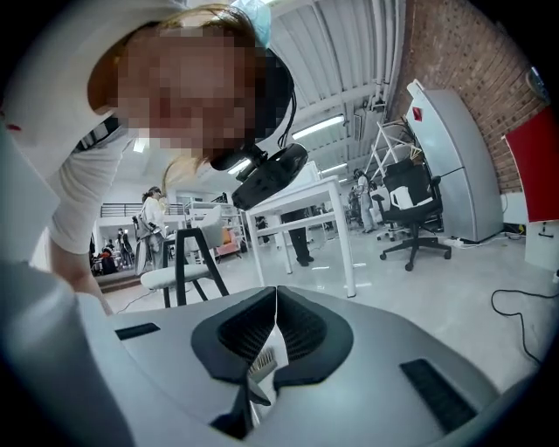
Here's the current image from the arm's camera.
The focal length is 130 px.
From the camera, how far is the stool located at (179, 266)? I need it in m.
0.445 meters.
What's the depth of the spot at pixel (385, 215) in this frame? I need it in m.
0.964 meters.
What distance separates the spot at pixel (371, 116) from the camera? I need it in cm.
222.8 centimeters.
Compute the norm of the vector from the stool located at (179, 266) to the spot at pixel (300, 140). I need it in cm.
418.8 centimeters.
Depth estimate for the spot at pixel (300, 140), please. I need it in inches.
139.8 inches.
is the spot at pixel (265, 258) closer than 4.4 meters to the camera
Yes.
